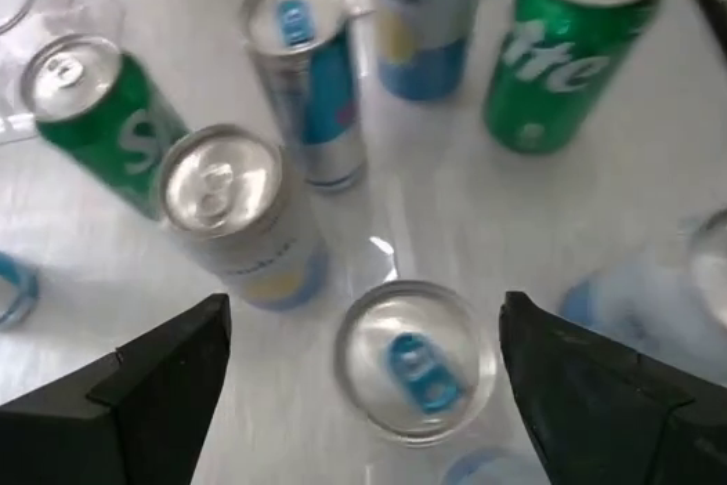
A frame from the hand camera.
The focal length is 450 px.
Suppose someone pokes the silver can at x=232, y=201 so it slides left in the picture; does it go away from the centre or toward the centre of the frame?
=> Away from the centre
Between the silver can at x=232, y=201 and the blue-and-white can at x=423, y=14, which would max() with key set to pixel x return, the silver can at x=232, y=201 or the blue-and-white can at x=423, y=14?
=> The blue-and-white can
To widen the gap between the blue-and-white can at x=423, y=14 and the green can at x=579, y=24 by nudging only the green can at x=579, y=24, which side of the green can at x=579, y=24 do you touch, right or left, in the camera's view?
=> Left
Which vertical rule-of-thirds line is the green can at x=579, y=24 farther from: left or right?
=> Left
